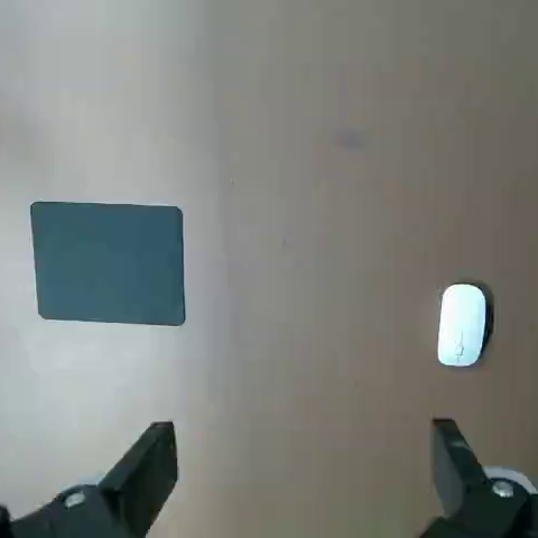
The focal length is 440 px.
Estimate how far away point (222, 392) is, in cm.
61.5
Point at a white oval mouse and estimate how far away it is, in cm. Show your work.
Location: (462, 324)
Edges: (459, 366), (466, 284)
Apparent span = √((466 − 459)² + (366 − 284)²) = 82 px
Actual span ≈ 11.2 cm
Distance from the camera = focal length × actual span / apparent span = 440 × 11.2 / 82 = 60.1 cm
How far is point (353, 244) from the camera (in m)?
0.574
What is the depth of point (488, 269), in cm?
57.3
